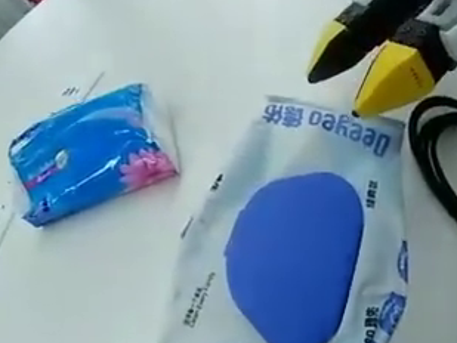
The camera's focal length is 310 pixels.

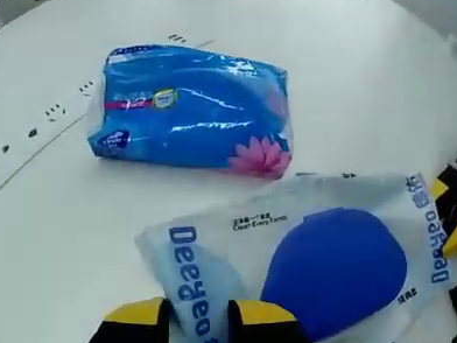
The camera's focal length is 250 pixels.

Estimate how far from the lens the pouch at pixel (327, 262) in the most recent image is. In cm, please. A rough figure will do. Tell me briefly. 13 centimetres.
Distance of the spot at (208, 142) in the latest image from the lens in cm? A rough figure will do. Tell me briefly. About 15 centimetres.
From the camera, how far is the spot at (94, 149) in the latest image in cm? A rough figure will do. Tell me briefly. 15 centimetres from the camera.
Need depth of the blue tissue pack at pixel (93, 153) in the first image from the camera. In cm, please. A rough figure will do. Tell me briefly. Around 22 centimetres.
